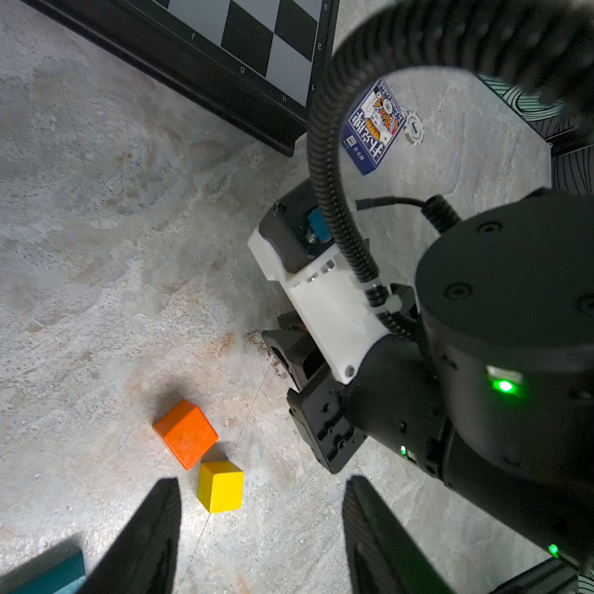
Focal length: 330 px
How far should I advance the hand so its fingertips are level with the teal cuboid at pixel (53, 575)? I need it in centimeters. 4.6 centimeters more.
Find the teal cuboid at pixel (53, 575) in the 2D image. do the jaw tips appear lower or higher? The jaw tips are higher in the 2D image.
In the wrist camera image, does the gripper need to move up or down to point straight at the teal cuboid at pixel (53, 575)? Direction: down.
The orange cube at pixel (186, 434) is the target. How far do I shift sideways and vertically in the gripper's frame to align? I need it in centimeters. Shift 4.9 centimeters to the left and 8.5 centimeters down.
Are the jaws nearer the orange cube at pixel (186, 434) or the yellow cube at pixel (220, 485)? It's the orange cube that's closer.
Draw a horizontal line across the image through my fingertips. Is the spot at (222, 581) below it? Yes.
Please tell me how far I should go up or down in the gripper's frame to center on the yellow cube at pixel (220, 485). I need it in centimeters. It's 12.7 centimeters down in the gripper's frame.
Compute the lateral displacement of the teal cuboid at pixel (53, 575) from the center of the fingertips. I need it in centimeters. Around 12.3 centimeters to the left.
